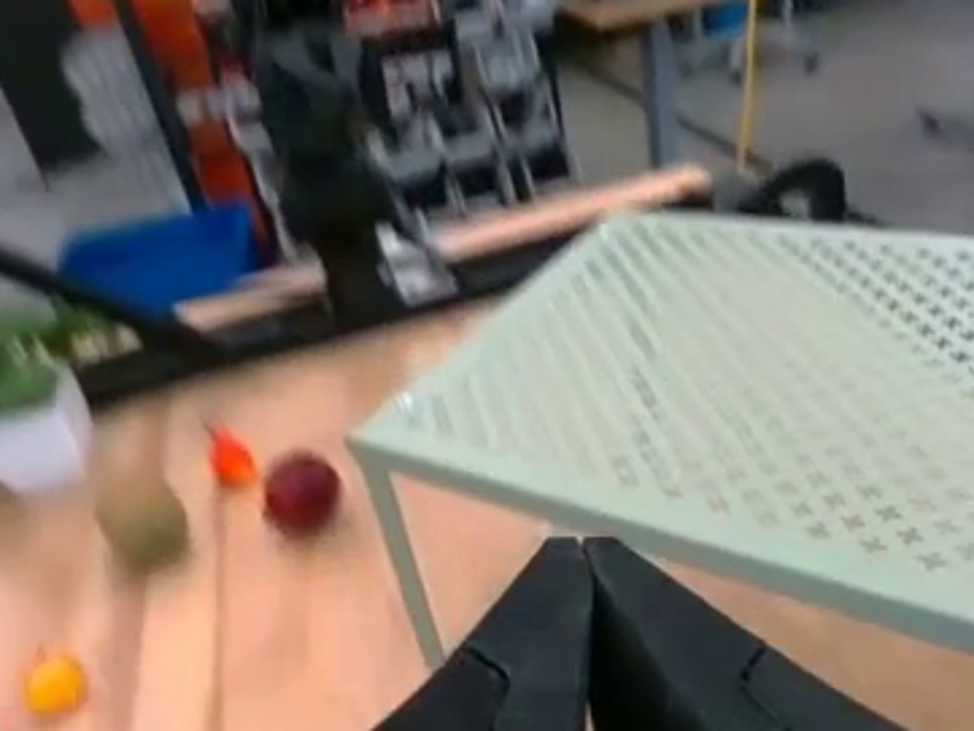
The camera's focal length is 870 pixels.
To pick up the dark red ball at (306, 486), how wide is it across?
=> 0.046 meters
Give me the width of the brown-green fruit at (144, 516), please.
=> 0.046 meters
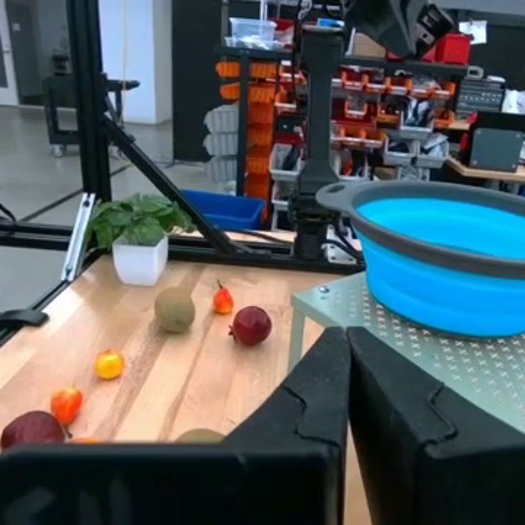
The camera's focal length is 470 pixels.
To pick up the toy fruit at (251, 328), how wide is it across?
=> 0.047 meters
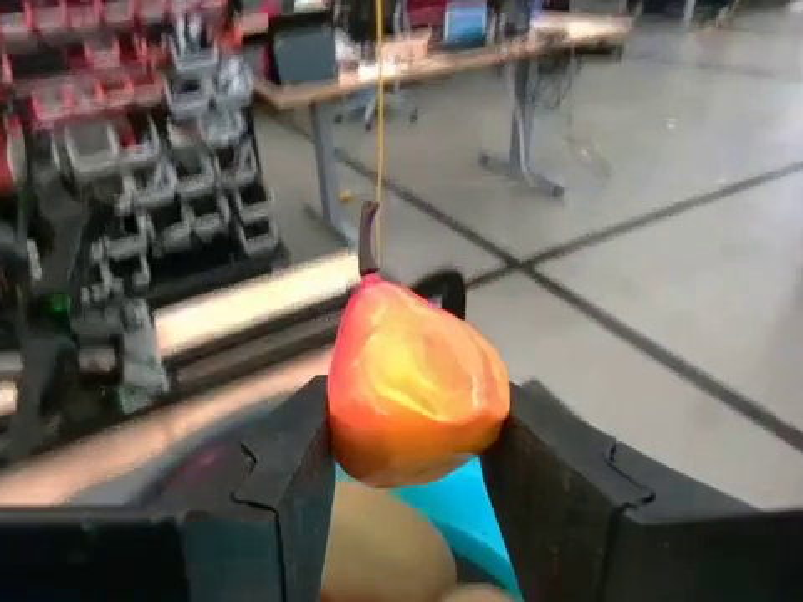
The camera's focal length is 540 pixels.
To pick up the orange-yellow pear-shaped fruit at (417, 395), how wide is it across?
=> 0.030 meters
